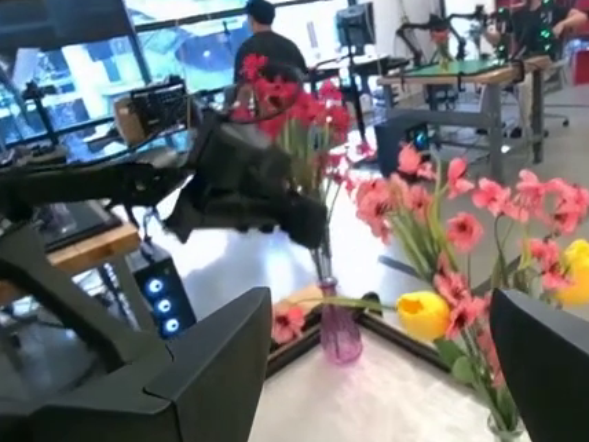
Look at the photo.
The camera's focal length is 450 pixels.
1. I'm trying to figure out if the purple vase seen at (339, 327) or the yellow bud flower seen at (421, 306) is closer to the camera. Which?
The yellow bud flower is in front.
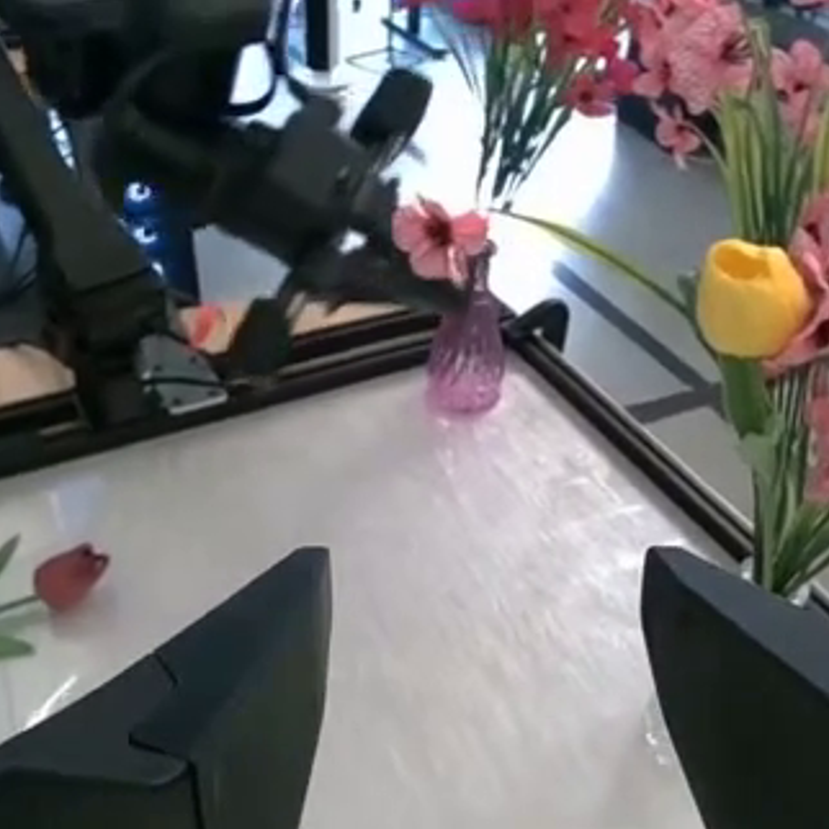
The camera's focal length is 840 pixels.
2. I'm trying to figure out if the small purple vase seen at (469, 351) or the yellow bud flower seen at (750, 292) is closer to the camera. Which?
The yellow bud flower is in front.
